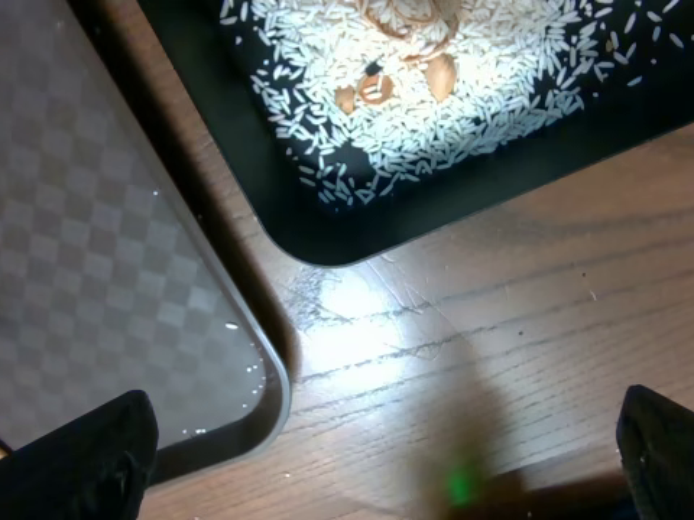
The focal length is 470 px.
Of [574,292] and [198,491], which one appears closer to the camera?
[574,292]

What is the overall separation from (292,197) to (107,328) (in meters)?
0.119

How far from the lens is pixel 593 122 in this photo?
17.7 cm

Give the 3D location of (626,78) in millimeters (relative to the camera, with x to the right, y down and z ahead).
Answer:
(110, -71, 176)

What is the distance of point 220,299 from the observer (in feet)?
0.742

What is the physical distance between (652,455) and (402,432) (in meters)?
0.182

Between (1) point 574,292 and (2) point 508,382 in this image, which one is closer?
(1) point 574,292

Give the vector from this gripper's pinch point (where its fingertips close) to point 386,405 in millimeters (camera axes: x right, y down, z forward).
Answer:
(15, 42, 151)

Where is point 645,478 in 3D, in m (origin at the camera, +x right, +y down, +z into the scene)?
(0.055, 0.041, 0.083)

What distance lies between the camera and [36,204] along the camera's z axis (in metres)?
0.215

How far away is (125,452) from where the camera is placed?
88mm

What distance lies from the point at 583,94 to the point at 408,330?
0.421 feet

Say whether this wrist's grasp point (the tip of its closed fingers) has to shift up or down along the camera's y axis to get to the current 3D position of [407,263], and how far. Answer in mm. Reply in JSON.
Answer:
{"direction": "up", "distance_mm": 33}

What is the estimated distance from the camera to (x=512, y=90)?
0.180 metres

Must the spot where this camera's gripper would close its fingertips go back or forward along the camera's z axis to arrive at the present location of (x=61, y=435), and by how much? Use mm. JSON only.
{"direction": "back", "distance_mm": 19}

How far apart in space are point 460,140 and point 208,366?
16.3 centimetres

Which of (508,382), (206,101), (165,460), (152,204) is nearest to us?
(206,101)

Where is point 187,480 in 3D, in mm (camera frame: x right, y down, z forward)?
(-83, 116, 251)

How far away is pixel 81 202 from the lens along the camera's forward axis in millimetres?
214

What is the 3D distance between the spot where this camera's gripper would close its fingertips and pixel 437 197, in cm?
11.5

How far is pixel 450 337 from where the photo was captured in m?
0.228

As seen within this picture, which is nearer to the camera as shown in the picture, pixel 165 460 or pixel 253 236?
pixel 253 236

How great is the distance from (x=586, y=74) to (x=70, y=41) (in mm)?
202

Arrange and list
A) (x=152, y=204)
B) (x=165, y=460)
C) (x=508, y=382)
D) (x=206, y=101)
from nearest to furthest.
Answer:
(x=206, y=101) → (x=152, y=204) → (x=508, y=382) → (x=165, y=460)

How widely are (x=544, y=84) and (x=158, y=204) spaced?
16.9 cm

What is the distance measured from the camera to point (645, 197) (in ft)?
0.640

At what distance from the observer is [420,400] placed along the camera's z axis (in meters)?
0.243
